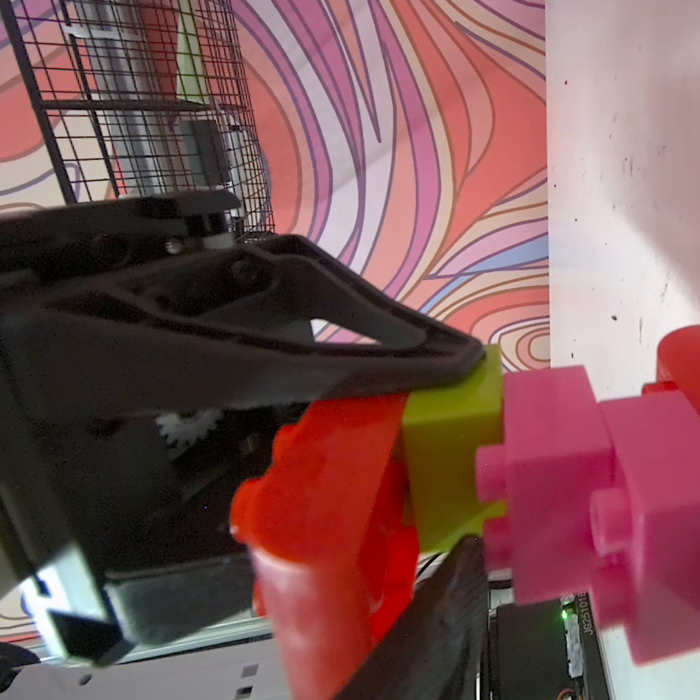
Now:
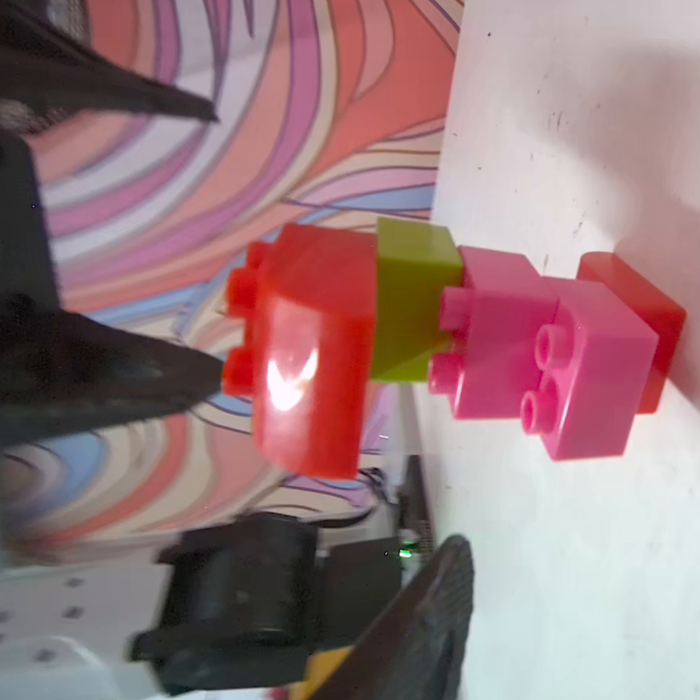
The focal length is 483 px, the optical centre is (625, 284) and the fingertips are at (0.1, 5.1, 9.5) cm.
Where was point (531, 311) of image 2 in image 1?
[581, 466]
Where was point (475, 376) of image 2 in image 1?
[530, 553]
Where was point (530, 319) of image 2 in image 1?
[583, 476]
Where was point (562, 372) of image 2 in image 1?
[628, 551]
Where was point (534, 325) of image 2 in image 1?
[587, 487]
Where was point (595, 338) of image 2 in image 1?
[654, 514]
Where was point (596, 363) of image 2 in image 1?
[661, 547]
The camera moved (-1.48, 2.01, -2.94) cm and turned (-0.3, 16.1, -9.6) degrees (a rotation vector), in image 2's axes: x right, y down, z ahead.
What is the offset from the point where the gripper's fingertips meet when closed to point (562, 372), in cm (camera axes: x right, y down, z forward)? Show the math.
In image 1: (628, 551)
Lens distortion: small
Without the rotation = (628, 551) rotated by (0.3, -16.1, 9.6) degrees = (442, 546)
Parallax in y = 546 - 372 = 174 px
Pixels from centre = 546 - 284 = 262 px
Depth = (focal length · move down - pixels from centre · move ahead) / parallax = (483 · 2.01 - 262 · (-2.94)) / 174 = (970.83 - (-770.28)) / 174 = 1741.11 / 174 = 10.0 cm
Right of the camera = (x - centre x) · depth / focal length = (562 - 625) · 10.0 / 483 = -1.3 cm
Down from the camera = (y - centre y) · depth / focal length = (372 - 284) · 10.0 / 483 = 1.8 cm
From the fingertips = (right, down, depth) - fingertips = (-1.3, 1.8, 10.0) - (0.1, 5.1, 9.5) = (-1.4, -3.3, 0.5) cm
Would closing now pinch that exact spot? no
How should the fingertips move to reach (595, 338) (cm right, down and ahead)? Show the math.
In image 1: (654, 514)
Lens distortion: small
Without the rotation = (654, 514) rotated by (0.3, -16.1, 9.6) degrees = (477, 509)
Parallax in y = 509 - 338 = 171 px
Pixels from centre = 509 - 284 = 225 px
Depth = (focal length · move down - pixels from centre · move ahead) / parallax = (483 · 2.01 - 225 · (-2.94)) / 171 = (970.83 - (-661.5)) / 171 = 1632.33 / 171 = 9.5 cm
Right of the camera = (x - centre x) · depth / focal length = (595 - 625) · 9.5 / 483 = -0.6 cm
Down from the camera = (y - centre y) · depth / focal length = (338 - 284) · 9.5 / 483 = 1.1 cm
From the fingertips = (right, down, depth) - fingertips = (-0.6, 1.1, 9.5) - (0.1, 5.1, 9.5) = (-0.7, -4.0, 0.0) cm
Would closing now pinch that exact spot? no
